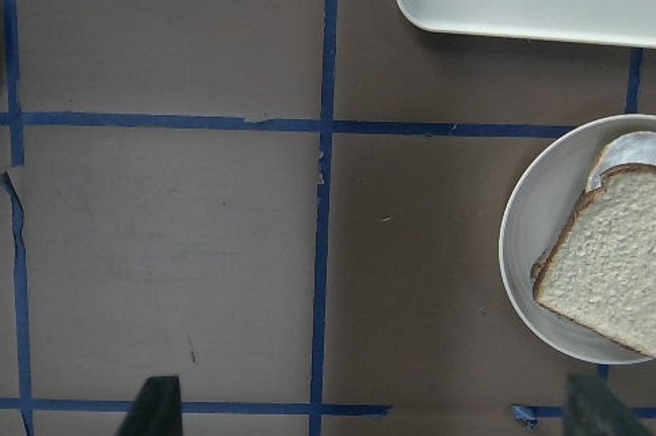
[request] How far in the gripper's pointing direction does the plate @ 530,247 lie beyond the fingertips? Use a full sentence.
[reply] The axial distance from the jaws to the plate @ 530,247 is 343 mm.
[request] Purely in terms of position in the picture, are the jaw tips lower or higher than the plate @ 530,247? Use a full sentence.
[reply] In the picture, the jaw tips appear lower than the plate @ 530,247.
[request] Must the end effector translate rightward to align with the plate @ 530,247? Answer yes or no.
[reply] Yes.
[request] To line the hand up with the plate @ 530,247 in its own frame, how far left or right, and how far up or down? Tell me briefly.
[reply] Shift 156 mm right and 46 mm down.
